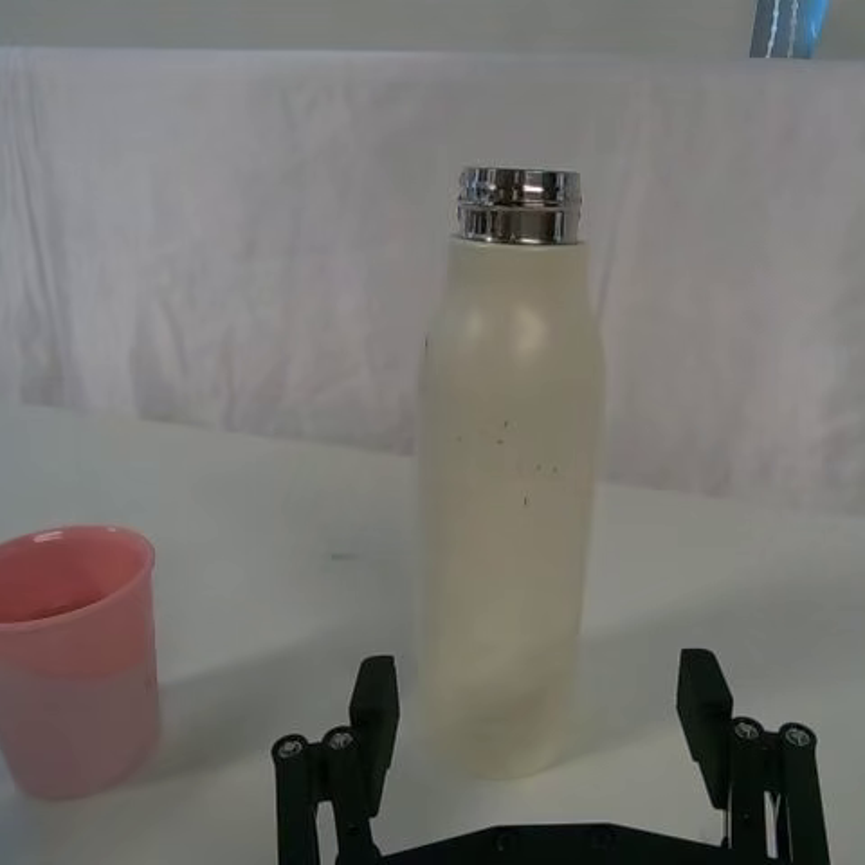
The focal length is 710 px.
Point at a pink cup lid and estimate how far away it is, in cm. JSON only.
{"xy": [54, 655], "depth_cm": 23.3}
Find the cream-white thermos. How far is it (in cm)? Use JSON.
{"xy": [509, 489], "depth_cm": 22.4}
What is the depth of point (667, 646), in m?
0.363
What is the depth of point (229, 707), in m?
0.309
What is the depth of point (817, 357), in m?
0.548
